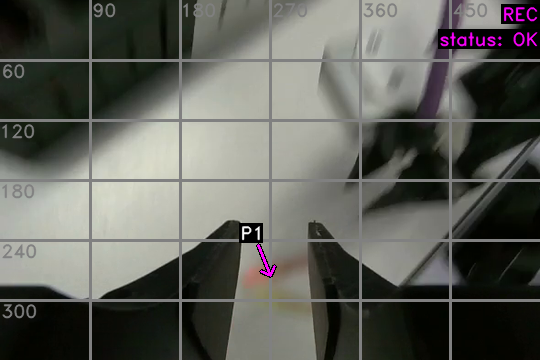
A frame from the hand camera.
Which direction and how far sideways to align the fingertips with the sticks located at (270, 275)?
Measured left/right from the fingertips, the sticks located at (270, 275) sits 1.2 cm left.
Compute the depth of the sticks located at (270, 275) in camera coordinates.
Looking through the camera, the sticks located at (270, 275) is about 37.7 cm away.
